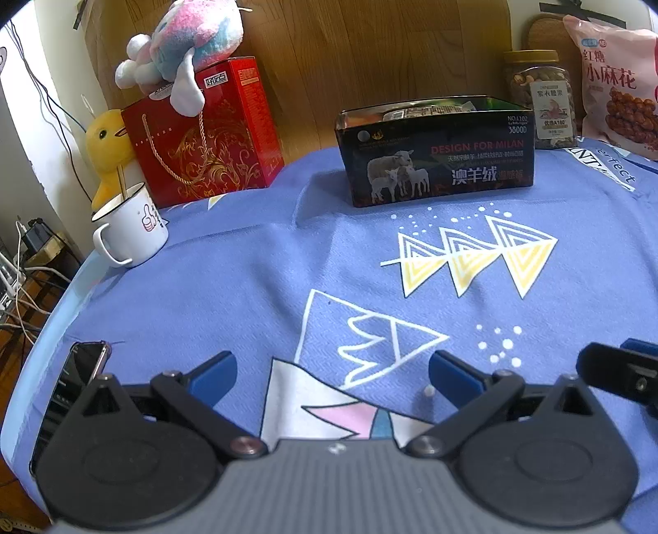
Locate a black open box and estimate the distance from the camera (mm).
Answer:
[436,156], 260 mm

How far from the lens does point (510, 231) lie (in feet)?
0.725

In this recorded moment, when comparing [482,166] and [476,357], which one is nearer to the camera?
[476,357]

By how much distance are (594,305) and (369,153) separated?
0.742 ft

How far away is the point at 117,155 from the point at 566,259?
58.5cm

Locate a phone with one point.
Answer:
[74,382]

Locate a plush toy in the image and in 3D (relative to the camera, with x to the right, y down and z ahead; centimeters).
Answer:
(185,45), at (-18.6, -29.0, 25.5)

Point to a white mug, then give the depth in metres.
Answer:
(132, 228), 0.309 metres

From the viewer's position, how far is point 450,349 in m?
0.163

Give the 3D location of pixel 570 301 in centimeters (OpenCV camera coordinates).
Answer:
(15.6, 1.3, 16.0)

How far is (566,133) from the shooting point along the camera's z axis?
312mm

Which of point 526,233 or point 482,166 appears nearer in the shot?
point 526,233

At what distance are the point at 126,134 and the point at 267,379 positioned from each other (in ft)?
1.470

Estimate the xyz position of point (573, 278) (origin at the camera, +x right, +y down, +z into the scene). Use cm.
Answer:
(16.9, -0.3, 17.1)

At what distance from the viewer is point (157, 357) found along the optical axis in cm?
21.0

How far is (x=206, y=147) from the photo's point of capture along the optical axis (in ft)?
1.221

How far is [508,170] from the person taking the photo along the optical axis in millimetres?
260

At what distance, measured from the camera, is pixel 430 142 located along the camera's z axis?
25.1cm

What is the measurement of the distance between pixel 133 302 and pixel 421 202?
31.7cm

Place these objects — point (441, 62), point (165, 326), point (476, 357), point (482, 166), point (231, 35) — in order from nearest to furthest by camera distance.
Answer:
point (476, 357)
point (165, 326)
point (482, 166)
point (231, 35)
point (441, 62)

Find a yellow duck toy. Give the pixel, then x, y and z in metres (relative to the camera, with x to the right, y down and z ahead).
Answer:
(107, 152), at (-0.369, -0.209, 0.355)

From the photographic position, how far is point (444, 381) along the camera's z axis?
12.4 cm

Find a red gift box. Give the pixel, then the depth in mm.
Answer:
(206, 136), 361 mm
